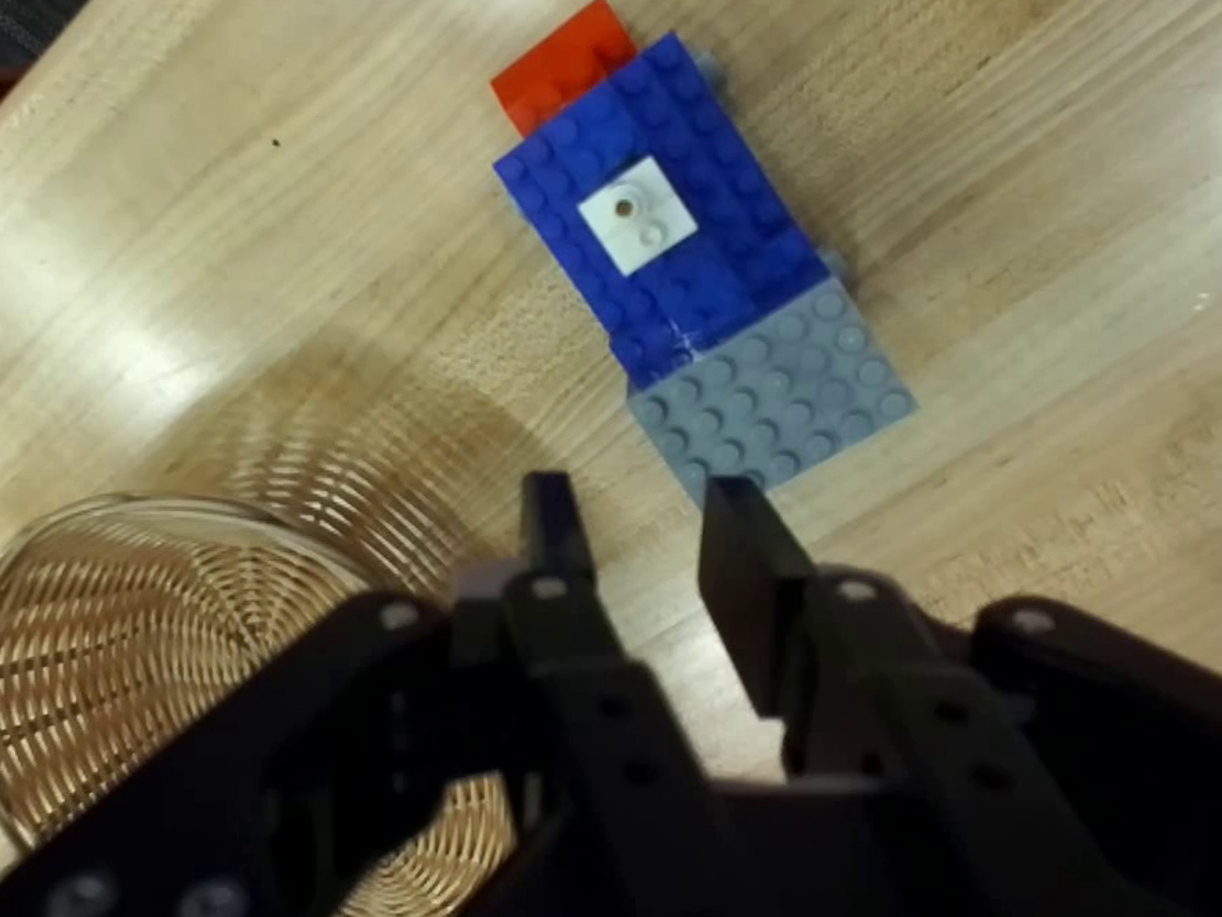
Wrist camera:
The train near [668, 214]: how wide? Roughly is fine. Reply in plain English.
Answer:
Probably around 0.04 metres.
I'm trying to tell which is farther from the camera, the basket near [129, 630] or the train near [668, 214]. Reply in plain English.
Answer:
The basket lies farther out.
